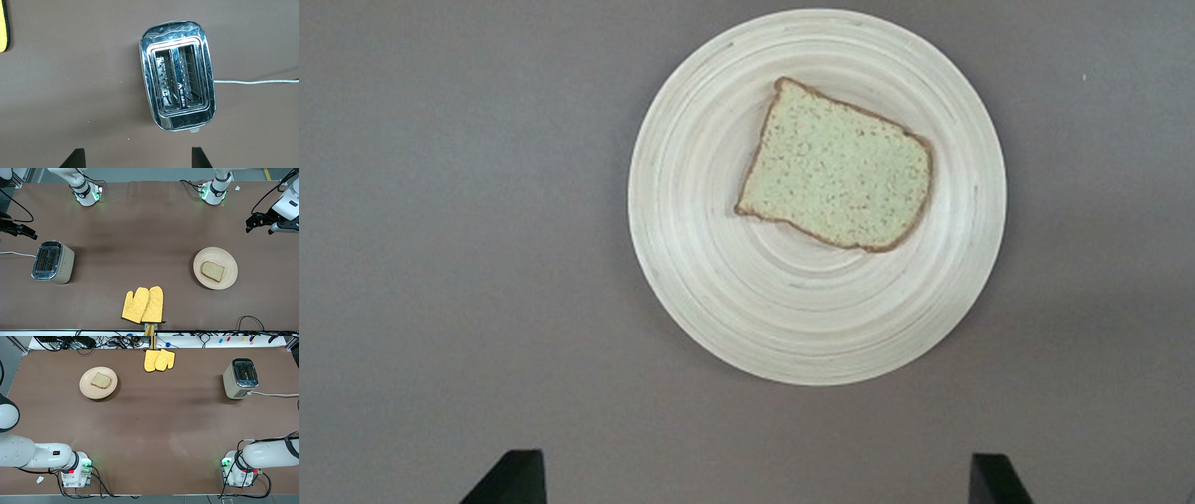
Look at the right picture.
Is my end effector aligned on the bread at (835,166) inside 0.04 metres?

nope

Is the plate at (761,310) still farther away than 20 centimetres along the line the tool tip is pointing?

yep

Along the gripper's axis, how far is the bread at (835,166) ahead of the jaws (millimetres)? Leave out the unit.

423

